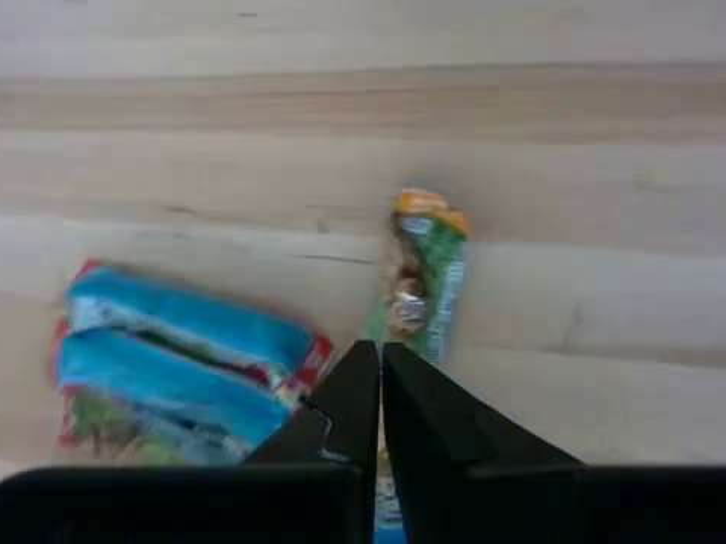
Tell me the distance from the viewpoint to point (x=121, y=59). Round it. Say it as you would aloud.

nine inches

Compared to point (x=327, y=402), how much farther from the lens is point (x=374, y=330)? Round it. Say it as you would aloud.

five inches

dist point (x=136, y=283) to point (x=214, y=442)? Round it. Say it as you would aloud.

three inches

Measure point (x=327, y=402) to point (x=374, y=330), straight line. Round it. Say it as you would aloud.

five inches

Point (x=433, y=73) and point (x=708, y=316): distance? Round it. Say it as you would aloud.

six inches

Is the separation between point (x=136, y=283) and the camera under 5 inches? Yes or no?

no

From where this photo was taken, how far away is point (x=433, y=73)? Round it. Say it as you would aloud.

eight inches

